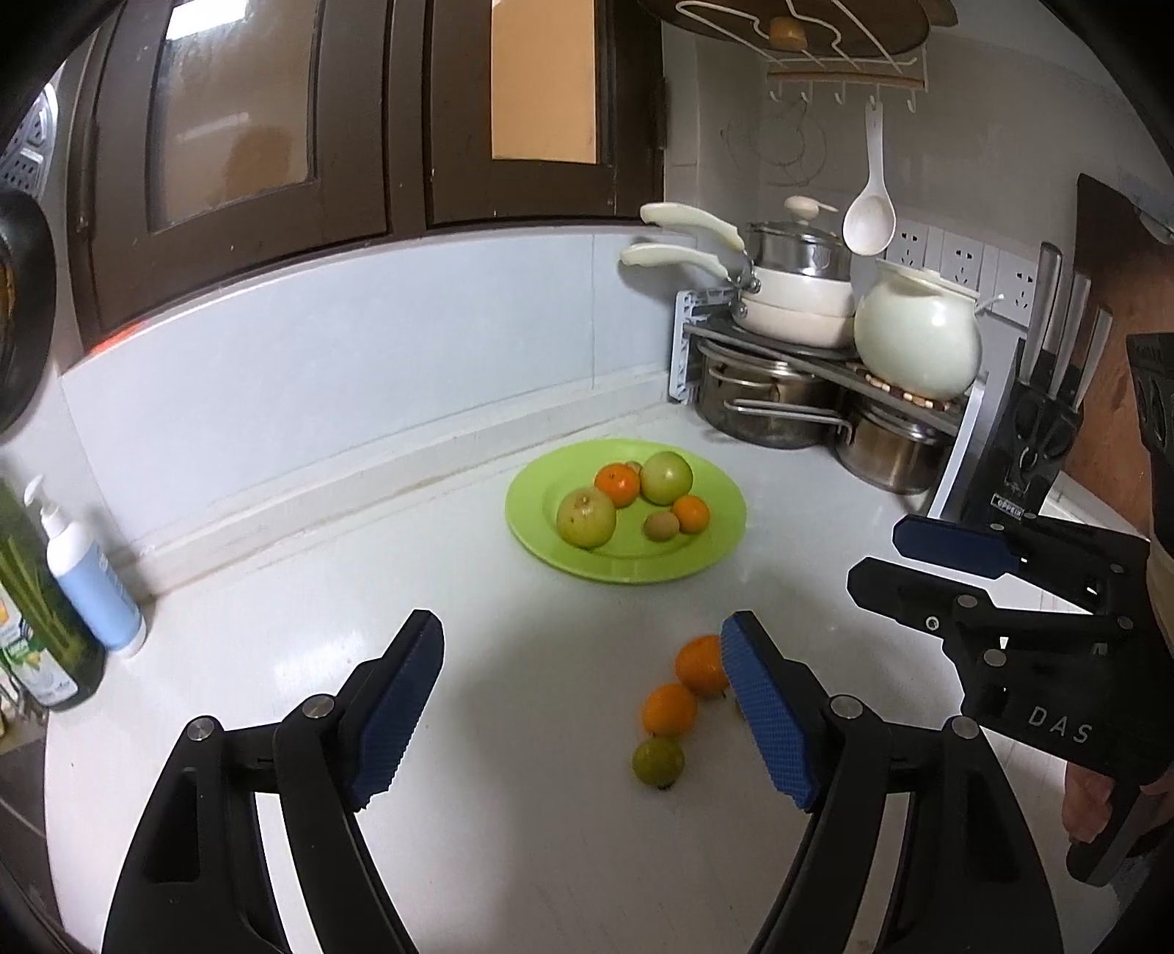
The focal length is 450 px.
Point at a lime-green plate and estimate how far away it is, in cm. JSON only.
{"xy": [629, 558], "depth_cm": 36.0}
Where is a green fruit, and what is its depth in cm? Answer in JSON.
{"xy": [658, 759], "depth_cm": 20.5}
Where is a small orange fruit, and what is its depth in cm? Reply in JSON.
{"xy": [670, 710], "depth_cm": 22.8}
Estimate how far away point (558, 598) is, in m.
0.333
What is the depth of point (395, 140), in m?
0.324
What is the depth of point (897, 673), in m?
0.255
